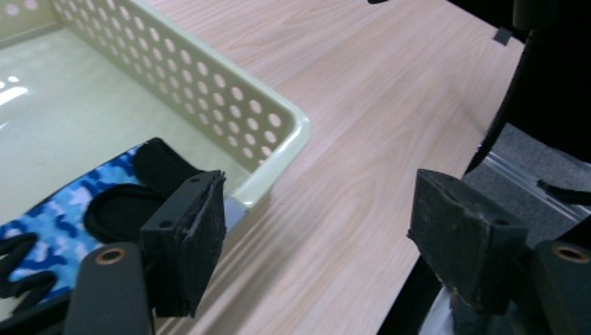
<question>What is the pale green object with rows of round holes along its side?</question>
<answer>It is a basket.</answer>
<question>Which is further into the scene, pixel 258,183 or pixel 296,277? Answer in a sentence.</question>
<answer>It's pixel 296,277.</answer>
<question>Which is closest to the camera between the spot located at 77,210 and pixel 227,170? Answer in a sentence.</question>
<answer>The spot located at 77,210 is in front.</answer>
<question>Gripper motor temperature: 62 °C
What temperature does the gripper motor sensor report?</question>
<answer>62 °C</answer>
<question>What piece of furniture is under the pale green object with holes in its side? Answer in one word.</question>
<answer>Table</answer>
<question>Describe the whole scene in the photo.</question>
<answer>A pale green basket with holes in its side sits on a light wood-grain table, holding a blue camouflage-patterned item with black parts. Two dark gripper fingers reach in from the bottom of the view. On the right is something black and grey.</answer>
